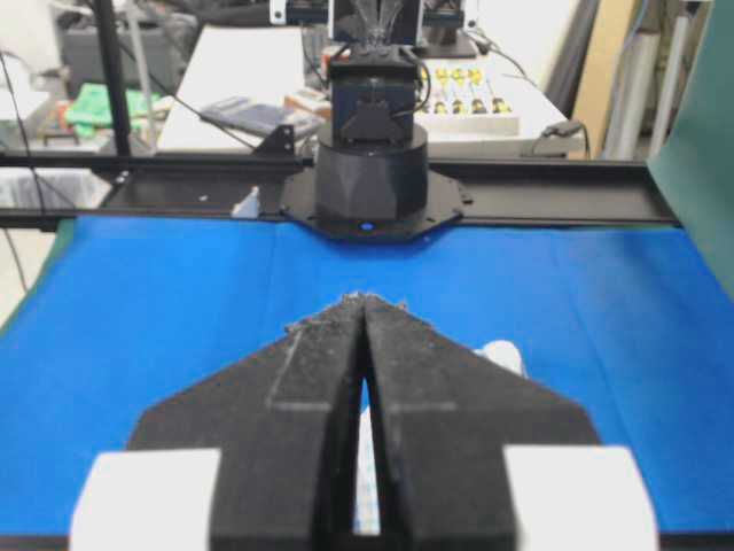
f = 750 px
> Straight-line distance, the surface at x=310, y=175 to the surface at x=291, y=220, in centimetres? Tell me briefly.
The distance from the surface at x=310, y=175 to the surface at x=291, y=220 is 8 centimetres.
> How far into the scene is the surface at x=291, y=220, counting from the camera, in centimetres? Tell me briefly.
The distance from the camera to the surface at x=291, y=220 is 75 centimetres.
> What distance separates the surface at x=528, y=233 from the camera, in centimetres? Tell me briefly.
Looking through the camera, the surface at x=528, y=233 is about 75 centimetres away.
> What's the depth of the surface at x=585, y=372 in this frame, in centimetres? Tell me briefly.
The surface at x=585, y=372 has a depth from the camera of 56 centimetres.
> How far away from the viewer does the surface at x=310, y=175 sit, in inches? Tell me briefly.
Along the camera's viewing axis, the surface at x=310, y=175 is 32 inches out.
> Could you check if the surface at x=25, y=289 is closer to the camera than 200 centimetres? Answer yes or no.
Yes.
